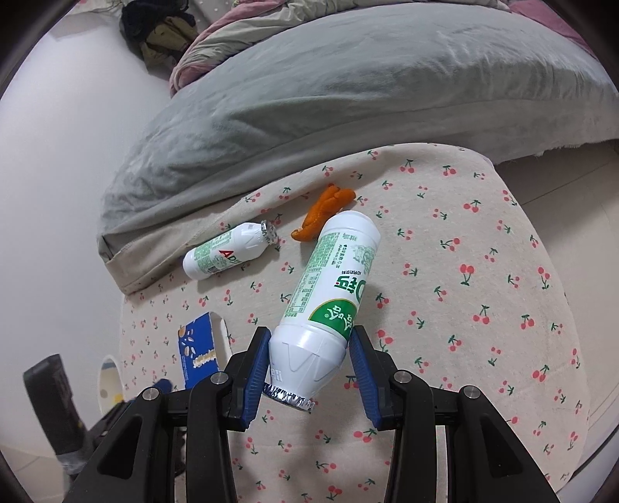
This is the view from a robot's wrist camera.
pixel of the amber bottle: Amber bottle not found
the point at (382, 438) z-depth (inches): 5.6
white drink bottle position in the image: (333, 286)
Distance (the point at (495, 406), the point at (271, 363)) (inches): 6.4
